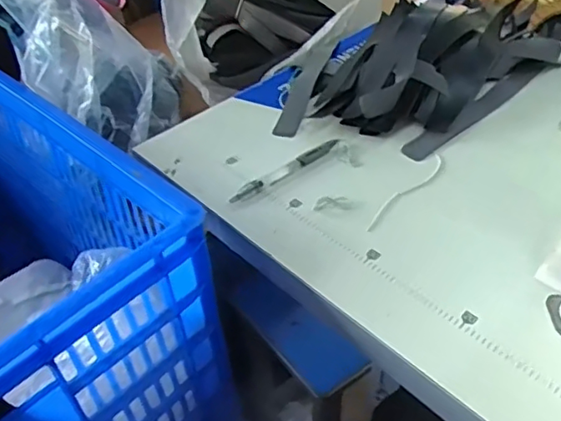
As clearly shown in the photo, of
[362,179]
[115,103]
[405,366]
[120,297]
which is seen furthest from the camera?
[115,103]

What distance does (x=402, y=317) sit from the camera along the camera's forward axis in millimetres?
467

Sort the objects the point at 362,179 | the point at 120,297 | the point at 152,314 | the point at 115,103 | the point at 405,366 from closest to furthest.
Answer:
1. the point at 405,366
2. the point at 120,297
3. the point at 152,314
4. the point at 362,179
5. the point at 115,103

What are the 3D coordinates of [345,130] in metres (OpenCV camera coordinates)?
(0.074, -0.091, 0.659)

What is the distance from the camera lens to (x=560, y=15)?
1.330 meters

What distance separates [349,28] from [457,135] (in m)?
0.270

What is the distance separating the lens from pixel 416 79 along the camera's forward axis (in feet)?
2.170

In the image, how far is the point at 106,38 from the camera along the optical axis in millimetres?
751

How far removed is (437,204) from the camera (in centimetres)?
56.6

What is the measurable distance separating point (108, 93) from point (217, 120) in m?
0.209

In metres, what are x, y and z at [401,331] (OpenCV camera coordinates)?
(0.096, 0.095, 0.455)

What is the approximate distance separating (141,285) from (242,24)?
0.636 meters

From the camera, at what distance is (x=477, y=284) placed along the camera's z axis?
0.491 m

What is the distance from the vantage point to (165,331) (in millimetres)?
553

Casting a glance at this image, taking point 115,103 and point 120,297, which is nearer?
point 120,297

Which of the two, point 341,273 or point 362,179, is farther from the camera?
point 362,179

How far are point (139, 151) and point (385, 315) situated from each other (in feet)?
1.138

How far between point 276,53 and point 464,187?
0.480 m

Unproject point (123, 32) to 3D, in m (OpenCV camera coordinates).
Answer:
(-0.211, -0.241, 0.789)

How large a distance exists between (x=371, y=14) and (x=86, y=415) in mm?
622

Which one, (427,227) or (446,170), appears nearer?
(427,227)

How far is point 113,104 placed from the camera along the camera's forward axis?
807 mm

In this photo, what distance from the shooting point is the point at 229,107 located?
700 millimetres
